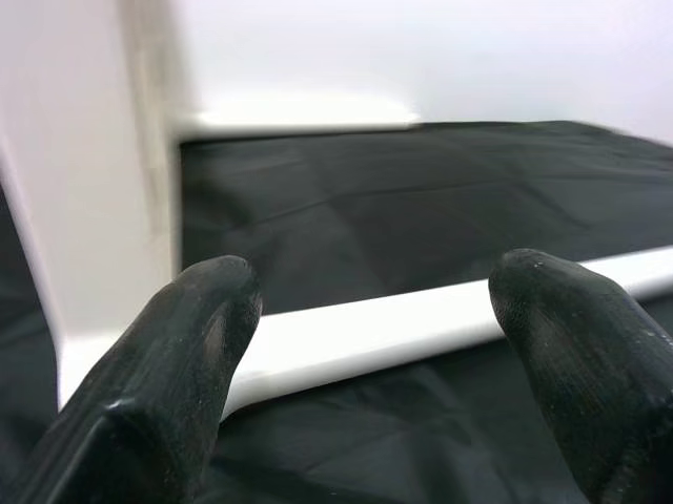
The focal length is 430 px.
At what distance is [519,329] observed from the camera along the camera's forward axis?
88mm

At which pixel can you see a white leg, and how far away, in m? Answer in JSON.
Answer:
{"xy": [420, 327], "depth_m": 0.222}

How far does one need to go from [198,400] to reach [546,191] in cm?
46.1

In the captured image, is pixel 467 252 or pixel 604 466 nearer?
pixel 604 466

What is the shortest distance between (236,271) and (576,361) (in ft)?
0.21

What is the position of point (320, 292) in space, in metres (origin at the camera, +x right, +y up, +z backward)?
(-0.013, -0.026, -0.264)

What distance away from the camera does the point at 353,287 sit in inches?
10.73

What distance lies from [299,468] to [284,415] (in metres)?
0.03

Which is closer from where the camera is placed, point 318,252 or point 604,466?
point 604,466

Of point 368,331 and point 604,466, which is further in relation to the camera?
point 368,331

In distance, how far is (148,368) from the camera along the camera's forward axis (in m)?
0.06

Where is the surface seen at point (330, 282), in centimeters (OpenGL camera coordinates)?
(-0.7, -2.2, -27.6)

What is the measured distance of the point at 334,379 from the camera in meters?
0.20

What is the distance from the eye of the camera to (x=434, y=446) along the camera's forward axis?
0.17m

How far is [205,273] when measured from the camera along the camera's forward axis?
8.3 cm

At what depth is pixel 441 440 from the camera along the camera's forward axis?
0.580 ft

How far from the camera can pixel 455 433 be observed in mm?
180

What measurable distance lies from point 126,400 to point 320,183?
16.00 inches
